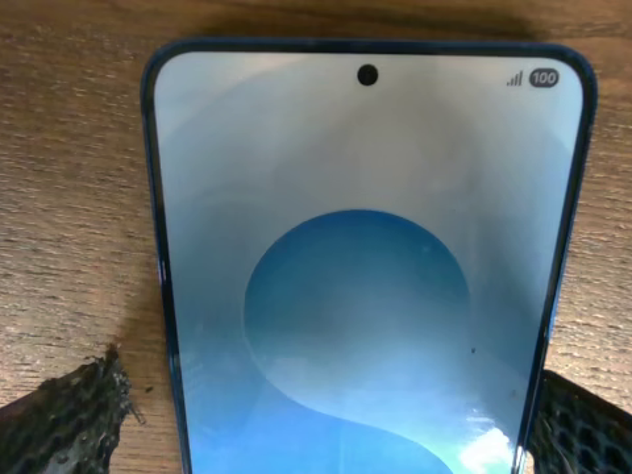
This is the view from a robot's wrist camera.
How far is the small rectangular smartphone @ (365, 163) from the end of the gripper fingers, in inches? 2.0 in
